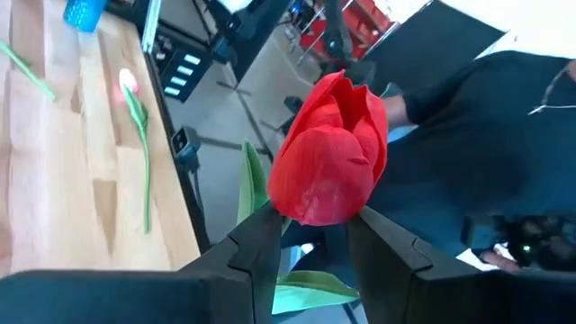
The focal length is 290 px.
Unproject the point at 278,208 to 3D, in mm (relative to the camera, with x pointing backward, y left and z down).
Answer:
(-95, 4, 14)

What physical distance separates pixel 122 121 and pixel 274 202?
511 mm

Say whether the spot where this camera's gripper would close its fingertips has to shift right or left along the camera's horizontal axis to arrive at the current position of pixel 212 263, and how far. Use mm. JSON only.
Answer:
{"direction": "left", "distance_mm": 26}

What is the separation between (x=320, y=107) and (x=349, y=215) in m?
0.038

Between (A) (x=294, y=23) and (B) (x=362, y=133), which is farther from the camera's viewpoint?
(A) (x=294, y=23)

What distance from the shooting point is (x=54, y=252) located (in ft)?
1.056

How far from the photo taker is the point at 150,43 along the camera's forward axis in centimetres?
70.0

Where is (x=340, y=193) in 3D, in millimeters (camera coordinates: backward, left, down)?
(-90, -16, 9)

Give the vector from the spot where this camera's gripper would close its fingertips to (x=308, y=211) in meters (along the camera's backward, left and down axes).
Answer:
(0.019, 0.004, -0.005)

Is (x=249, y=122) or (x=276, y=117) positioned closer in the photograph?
(x=249, y=122)

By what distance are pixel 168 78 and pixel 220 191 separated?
1.063 metres

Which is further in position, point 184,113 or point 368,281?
point 184,113

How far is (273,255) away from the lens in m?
0.080

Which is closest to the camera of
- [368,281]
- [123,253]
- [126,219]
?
[368,281]

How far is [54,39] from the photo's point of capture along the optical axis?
1.712 ft

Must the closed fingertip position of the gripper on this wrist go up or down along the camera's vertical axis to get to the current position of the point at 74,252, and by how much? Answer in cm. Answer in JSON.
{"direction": "down", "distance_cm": 8.3}

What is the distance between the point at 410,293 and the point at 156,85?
2.254 feet

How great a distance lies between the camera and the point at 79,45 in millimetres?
555

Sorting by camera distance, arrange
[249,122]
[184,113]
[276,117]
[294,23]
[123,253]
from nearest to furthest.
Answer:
[123,253], [184,113], [249,122], [276,117], [294,23]

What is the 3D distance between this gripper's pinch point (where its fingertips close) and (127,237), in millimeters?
368

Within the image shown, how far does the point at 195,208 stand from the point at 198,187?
3.9 centimetres

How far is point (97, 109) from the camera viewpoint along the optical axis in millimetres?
488

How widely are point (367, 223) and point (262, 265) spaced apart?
34mm

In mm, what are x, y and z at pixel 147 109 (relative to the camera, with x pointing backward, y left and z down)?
(-560, 275, -107)

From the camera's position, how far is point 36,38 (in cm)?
49.5

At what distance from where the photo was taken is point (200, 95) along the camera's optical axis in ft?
7.905

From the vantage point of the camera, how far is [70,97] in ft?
1.528
